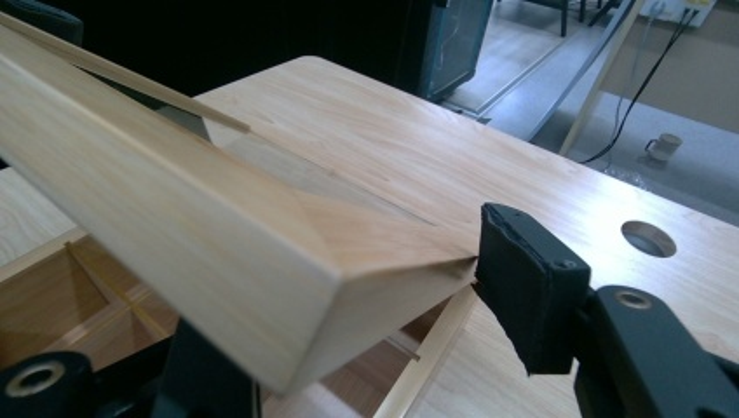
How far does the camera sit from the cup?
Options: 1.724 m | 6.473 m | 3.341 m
1.724 m
